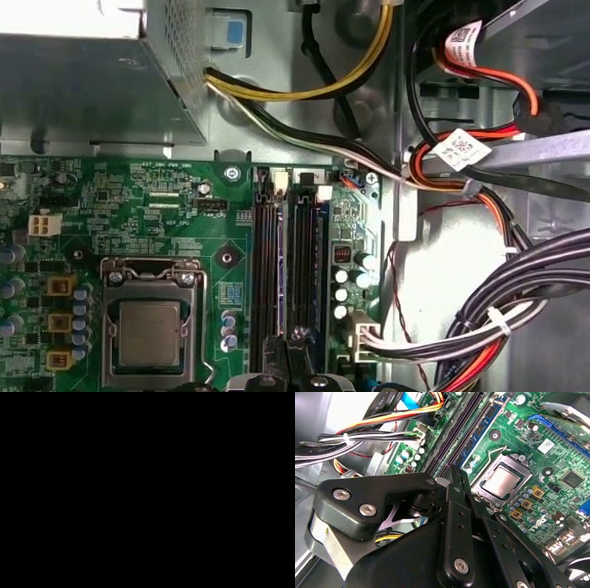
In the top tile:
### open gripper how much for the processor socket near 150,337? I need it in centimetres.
3.0 centimetres

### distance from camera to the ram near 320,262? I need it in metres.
0.199 metres

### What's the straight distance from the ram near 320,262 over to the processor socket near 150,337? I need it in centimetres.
9.2 centimetres

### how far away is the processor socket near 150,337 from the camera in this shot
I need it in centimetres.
20.1 centimetres

